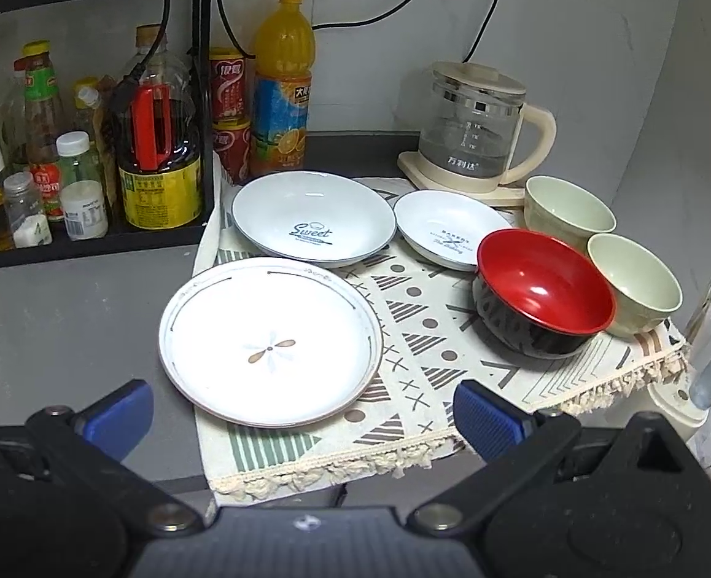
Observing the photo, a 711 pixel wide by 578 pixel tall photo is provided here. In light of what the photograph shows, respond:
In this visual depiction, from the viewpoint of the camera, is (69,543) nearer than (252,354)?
Yes

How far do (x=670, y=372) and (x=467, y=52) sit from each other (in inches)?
24.12

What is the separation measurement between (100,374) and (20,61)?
0.372 m

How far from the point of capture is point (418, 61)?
69.7 centimetres

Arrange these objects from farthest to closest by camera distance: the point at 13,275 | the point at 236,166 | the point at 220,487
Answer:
the point at 236,166 → the point at 13,275 → the point at 220,487

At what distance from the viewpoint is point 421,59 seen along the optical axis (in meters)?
0.698

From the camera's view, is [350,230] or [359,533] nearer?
[359,533]

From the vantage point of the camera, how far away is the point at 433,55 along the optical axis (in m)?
0.699

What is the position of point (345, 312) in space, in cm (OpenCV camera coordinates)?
(-1.0, 2.3, 44.8)

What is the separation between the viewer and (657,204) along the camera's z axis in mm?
1046

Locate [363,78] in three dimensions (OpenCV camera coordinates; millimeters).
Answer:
(19, -337, 686)

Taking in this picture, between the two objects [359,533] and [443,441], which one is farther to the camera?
[443,441]

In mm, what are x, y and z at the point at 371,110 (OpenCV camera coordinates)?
(32, -299, 731)

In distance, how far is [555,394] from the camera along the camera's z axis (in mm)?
441

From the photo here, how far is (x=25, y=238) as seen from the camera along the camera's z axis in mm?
430

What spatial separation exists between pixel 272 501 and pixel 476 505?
0.313 meters

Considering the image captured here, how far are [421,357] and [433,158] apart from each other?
34.8 centimetres

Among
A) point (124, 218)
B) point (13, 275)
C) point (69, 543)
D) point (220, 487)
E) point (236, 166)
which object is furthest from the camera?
point (236, 166)

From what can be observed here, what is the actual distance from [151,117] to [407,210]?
34.6 centimetres

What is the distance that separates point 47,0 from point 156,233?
11.59 inches

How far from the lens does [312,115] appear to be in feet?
2.289

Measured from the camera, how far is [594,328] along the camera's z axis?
43.0 cm

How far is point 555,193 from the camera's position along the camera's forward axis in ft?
2.195
